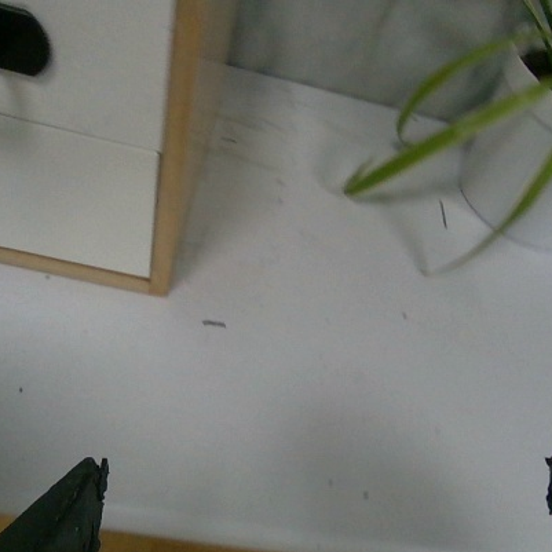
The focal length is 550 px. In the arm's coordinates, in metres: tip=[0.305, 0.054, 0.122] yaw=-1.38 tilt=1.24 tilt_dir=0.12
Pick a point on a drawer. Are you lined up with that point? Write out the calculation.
Drawer: at (108, 55)
Spot straight below the gripper: below the picture
Offset right in the picture ≈ -0.073 m
Offset up in the picture ≈ 0.204 m
Picture right, in the arm's axes = (cos(yaw), sin(yaw)) = (cos(-1.38), sin(-1.38)) = (0.190, -0.982)
Picture up, in the arm's axes = (-sin(yaw), cos(yaw)) = (0.982, 0.190)
Move = offset right × picture right + offset up × picture up = -0.073 × (0.190, -0.982) + 0.204 × (0.982, 0.190) = (0.186, 0.110) m
Goal = tip + move = (0.305, 0.054) + (0.186, 0.110) = (0.491, 0.164) m
Distance to move = √(0.186² + 0.110²) = 0.216 m
Lined up (within 0.02 m)? 0.216 ≥ 0.02, so no
